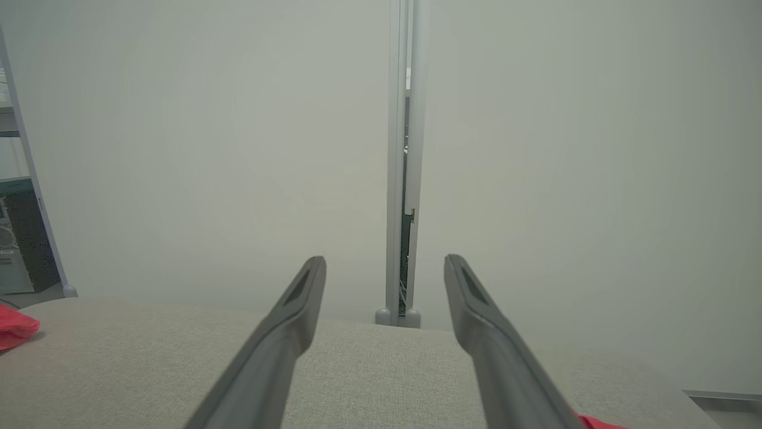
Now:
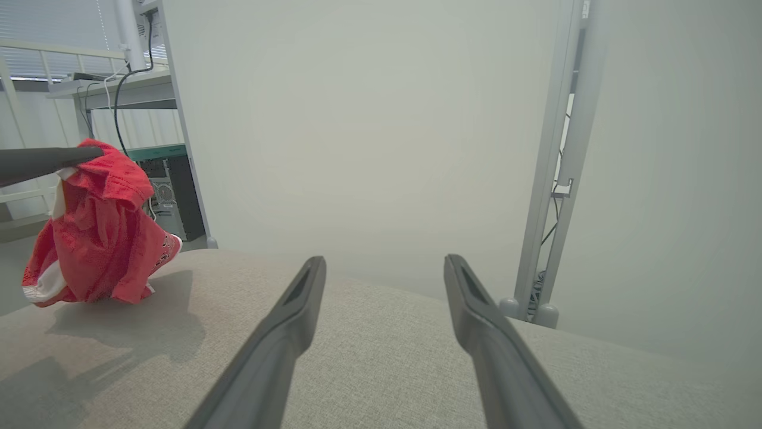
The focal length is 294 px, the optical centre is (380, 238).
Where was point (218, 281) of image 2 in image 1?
[81, 330]
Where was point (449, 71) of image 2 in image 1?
[311, 123]
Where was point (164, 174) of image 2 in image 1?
[2, 214]
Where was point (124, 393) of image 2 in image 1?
out of view
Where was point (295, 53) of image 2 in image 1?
[164, 96]
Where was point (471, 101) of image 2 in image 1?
[332, 147]
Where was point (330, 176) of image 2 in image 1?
[208, 212]
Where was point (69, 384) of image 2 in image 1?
out of view
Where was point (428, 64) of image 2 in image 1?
[293, 115]
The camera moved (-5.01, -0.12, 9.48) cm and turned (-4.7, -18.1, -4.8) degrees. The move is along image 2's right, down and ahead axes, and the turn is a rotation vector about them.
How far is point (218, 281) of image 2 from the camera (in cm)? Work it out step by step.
Same point in image 1: (81, 330)
Lens distortion: too large to triangulate
Depth by eye ≈ 44.7 cm
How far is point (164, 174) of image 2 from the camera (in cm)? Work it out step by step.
Same point in image 1: (2, 214)
Lens distortion: too large to triangulate
Depth by eye ≈ 155.6 cm
